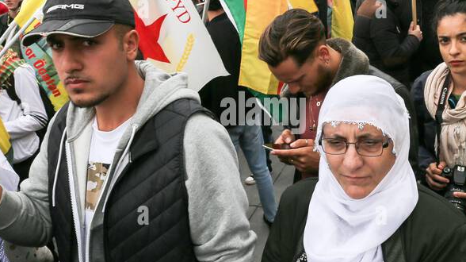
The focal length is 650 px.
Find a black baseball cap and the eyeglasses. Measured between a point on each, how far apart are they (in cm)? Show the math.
Black baseball cap: pixel (83, 10), depth ≈ 145.6 cm
Eyeglasses: pixel (359, 144), depth ≈ 136.6 cm
Difference across the image ≈ 67.5 cm
Depth difference = 145.6 - 136.6 = 9.0 cm
Straight-line distance = sqrt(difference across the image^2 + depth difference^2) = sqrt(67.5^2 + 9.0^2) = 68.1 cm
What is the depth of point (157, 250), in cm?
145.8
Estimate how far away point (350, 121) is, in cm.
136.0
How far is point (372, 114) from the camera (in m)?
1.36
